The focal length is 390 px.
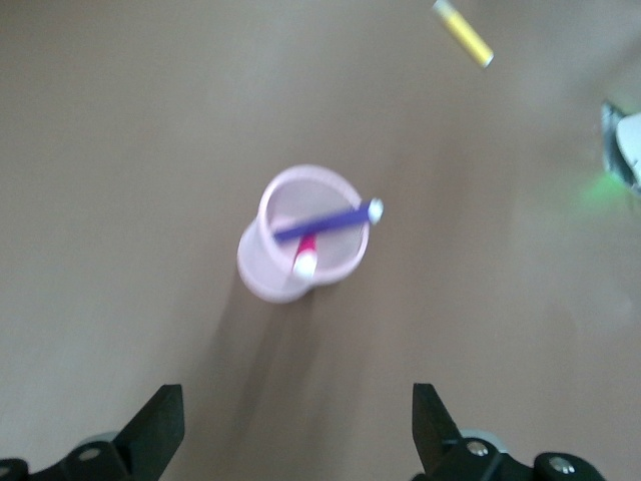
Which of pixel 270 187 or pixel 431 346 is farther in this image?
pixel 431 346

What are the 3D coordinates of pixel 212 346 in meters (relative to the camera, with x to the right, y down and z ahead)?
(-0.092, 0.084, 0.320)

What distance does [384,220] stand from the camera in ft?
1.394

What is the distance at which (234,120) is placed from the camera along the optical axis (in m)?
0.395

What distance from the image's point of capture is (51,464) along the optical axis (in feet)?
0.841

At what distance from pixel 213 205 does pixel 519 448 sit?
388 millimetres

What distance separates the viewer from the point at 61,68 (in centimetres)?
34.3

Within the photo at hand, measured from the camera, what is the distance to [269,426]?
31.5cm

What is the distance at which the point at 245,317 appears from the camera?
0.337 meters

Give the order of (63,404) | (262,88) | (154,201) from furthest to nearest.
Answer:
(262,88) → (154,201) → (63,404)

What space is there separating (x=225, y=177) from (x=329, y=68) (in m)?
0.205

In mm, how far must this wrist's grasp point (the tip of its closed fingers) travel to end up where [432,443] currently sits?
61

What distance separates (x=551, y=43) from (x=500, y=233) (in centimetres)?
45.4

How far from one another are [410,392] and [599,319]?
1.015ft

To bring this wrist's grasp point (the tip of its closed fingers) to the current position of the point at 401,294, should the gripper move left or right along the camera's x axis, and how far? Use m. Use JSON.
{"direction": "right", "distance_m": 0.091}

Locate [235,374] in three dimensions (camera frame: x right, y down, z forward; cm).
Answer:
(-7.2, 10.7, 31.9)

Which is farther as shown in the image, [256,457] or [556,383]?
[556,383]

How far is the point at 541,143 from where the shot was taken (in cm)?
59.2

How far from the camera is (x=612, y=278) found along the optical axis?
54.5 centimetres

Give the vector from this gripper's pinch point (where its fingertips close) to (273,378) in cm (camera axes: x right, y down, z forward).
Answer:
(-3.2, 5.1, 16.5)

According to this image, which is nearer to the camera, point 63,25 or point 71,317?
point 71,317

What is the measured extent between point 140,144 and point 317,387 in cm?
26.9

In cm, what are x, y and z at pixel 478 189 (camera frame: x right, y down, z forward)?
(20.1, -7.2, 50.4)

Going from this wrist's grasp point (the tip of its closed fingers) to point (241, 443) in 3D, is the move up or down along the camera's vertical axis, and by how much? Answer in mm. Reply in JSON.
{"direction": "down", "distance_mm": 94}

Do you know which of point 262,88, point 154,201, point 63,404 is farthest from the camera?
point 262,88

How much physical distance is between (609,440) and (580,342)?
4.29 inches

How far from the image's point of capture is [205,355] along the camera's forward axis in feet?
1.036
